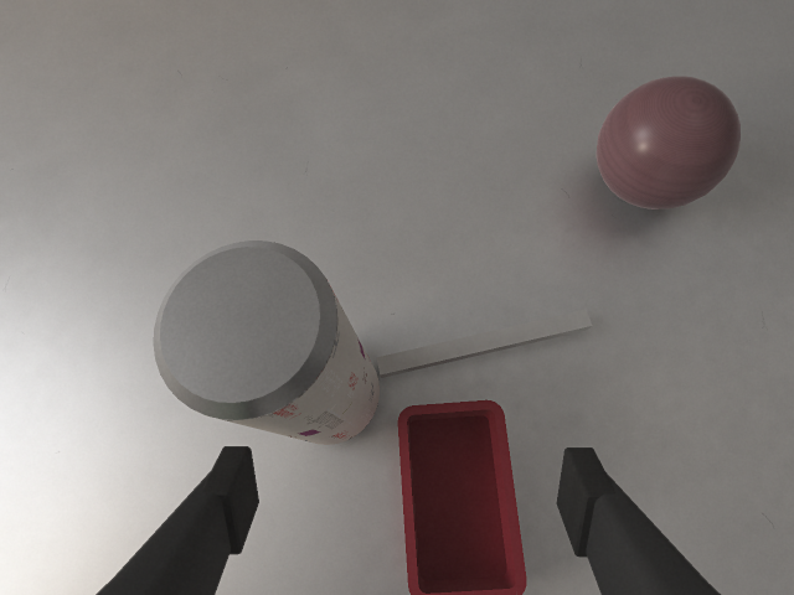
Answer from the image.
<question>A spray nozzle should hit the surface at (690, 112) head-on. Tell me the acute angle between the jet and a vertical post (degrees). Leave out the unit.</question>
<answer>10</answer>
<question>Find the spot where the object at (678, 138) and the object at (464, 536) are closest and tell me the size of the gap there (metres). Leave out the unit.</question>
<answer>0.131</answer>
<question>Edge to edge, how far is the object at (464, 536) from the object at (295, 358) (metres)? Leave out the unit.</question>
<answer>0.014</answer>
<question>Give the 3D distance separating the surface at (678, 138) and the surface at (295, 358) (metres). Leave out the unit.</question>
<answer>0.207</answer>
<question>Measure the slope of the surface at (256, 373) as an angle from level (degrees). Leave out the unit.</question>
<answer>0</answer>
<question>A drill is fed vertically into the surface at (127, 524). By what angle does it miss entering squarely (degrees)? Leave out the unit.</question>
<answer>0</answer>
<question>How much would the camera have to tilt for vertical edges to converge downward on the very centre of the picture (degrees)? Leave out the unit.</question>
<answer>20</answer>
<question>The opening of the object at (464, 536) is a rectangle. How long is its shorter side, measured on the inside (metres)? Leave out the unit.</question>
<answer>0.040</answer>
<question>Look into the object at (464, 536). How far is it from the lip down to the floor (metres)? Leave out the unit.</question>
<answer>0.026</answer>
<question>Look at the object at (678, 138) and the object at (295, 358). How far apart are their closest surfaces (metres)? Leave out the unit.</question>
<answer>0.157</answer>
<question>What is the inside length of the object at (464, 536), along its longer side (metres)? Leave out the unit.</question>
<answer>0.072</answer>
